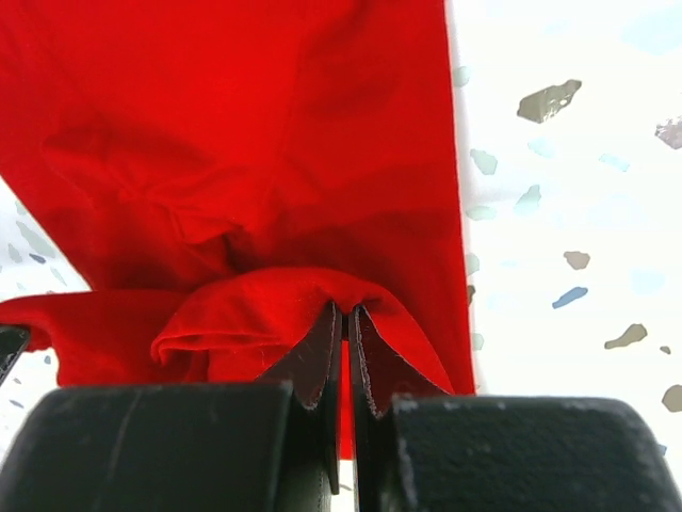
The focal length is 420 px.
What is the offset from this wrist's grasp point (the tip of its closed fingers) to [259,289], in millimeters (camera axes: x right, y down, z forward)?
(-33, -8, 11)

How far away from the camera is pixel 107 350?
175 millimetres

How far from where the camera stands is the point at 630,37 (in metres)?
0.121

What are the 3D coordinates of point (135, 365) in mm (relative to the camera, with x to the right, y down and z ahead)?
(-91, 44, 177)

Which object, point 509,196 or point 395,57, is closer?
point 395,57

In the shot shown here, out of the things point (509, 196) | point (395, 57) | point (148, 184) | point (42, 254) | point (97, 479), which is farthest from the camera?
point (42, 254)

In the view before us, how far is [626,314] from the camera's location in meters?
0.176

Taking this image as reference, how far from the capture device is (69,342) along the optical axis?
0.174 m

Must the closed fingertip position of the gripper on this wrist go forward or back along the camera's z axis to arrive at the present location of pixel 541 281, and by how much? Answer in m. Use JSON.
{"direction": "forward", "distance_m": 0.028}

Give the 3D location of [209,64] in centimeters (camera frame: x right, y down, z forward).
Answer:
(-5.1, -7.2, 15.1)

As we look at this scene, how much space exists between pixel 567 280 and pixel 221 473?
17.5 cm

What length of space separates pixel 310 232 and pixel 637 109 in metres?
0.124

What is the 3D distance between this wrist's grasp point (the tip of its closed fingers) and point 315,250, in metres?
0.044

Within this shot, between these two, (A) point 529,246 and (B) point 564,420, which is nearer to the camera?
(B) point 564,420

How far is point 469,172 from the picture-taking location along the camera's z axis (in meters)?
0.157

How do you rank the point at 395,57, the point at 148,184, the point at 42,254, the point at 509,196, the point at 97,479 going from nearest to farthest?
the point at 97,479 → the point at 395,57 → the point at 509,196 → the point at 148,184 → the point at 42,254

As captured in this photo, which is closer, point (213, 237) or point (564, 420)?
point (564, 420)

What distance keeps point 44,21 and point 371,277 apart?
0.163 meters

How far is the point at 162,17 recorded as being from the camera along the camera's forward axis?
0.480ft

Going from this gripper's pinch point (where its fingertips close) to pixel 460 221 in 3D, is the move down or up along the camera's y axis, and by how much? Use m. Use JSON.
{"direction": "up", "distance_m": 0.034}

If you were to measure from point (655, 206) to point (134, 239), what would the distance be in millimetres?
225

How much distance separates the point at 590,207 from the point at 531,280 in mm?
39

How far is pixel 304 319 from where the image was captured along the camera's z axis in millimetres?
154

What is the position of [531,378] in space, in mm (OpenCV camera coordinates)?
(92, 59, 212)

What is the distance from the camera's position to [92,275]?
0.760 ft

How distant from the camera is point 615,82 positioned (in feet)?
0.422

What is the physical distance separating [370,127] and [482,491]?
0.137 metres
